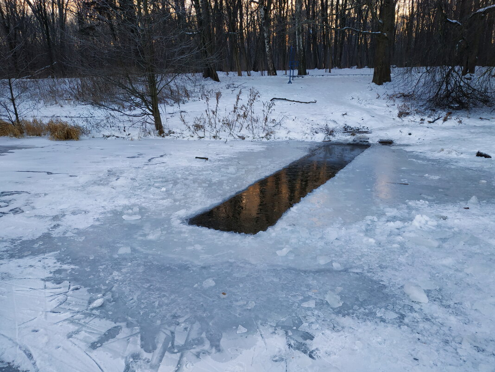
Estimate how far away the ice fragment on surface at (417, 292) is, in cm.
216.6
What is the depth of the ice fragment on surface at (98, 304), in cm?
213.1
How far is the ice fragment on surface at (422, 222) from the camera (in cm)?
321.3
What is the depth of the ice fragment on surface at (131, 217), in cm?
359.6
